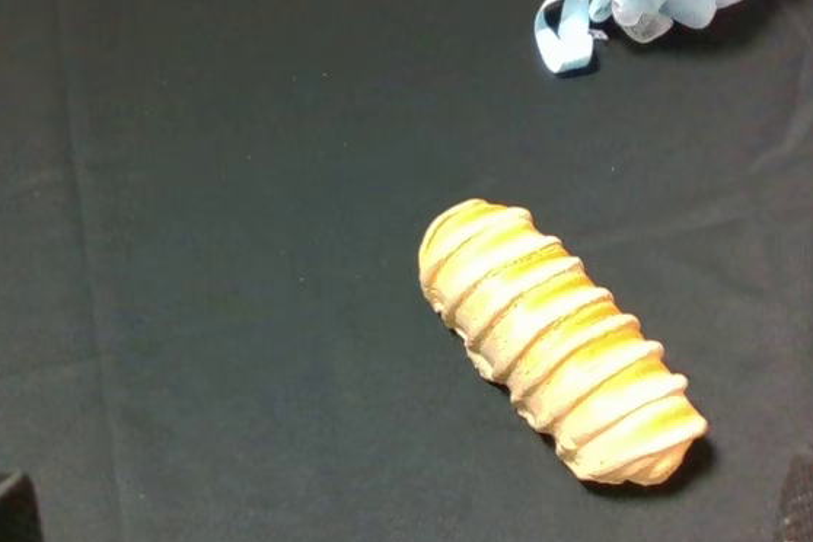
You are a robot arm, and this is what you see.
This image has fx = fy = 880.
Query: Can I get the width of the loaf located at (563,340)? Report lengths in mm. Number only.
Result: 59
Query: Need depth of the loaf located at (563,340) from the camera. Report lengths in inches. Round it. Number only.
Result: 14
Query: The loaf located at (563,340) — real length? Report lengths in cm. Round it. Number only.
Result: 15
